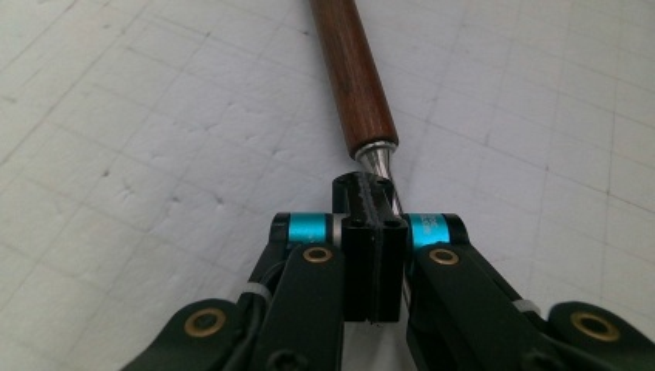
the surface at (x=441, y=221) z distance from camera (metres): 0.082
the surface at (x=128, y=122) depth estimate (metres): 0.119
measured depth of the surface at (x=110, y=299) (metres): 0.098
